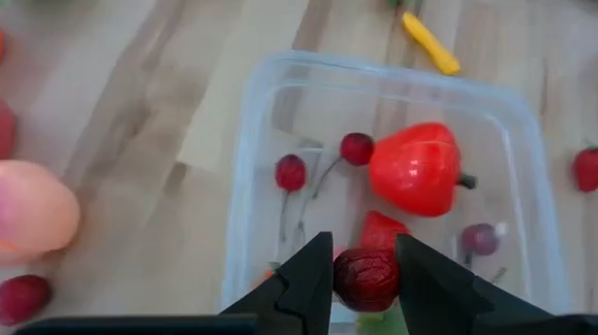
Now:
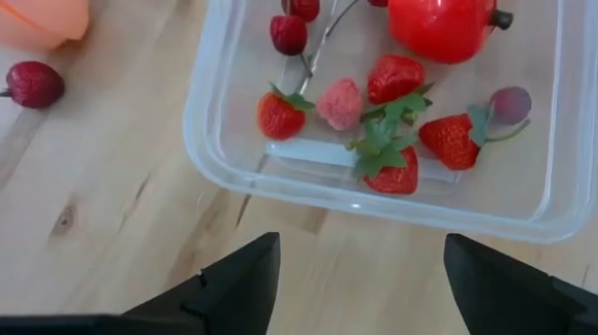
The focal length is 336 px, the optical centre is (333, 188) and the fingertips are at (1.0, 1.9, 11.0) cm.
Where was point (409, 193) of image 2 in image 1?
out of view
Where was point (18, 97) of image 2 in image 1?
[1, 320]
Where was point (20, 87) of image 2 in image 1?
[5, 310]
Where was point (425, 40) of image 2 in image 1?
[404, 199]
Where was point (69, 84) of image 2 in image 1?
[57, 286]
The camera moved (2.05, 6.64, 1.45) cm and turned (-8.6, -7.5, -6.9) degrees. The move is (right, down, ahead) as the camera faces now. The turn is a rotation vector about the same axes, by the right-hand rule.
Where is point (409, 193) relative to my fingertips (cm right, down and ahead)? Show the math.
In image 1: out of view, so can't triangulate
Estimated depth ≈ 18.7 cm
Right of the camera = (x − centre x) × depth / focal length = (409 − 333) × 18.7 / 336 = 4.2 cm
Down from the camera = (y − centre y) × depth / focal length = (193 − 188) × 18.7 / 336 = 0.3 cm
From the fingertips = (right, down, depth) − fingertips = (4.2, 0.3, 18.7) − (1.0, 1.9, 11.0) = (3.2, -1.6, 7.7) cm
Is that point where the fingertips would close? no
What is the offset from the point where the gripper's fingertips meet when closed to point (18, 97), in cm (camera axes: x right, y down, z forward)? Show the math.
In image 1: (1, 320)
Lens distortion: small
Without the rotation = (1, 320) rotated by (8.6, 7.5, 6.9) degrees = (79, 222)
Shift in y = 222 − 97 = 125 px
Pixels from centre = 222 − 188 = 34 px
Depth = (focal length × move down − pixels from centre × move ahead) / shift = (336 × 6.64 − 34 × 1.45) / 125 = (2231.04 − 49.3) / 125 = 2181.74 / 125 = 17.5 cm
Right of the camera ≈ -16.7 cm
Down from the camera ≈ -4.8 cm
From the fingertips = (right, down, depth) − fingertips = (-16.7, -4.8, 17.5) − (1.0, 1.9, 11.0) = (-17.7, -6.7, 6.5) cm
Is that point where the fingertips would close? no
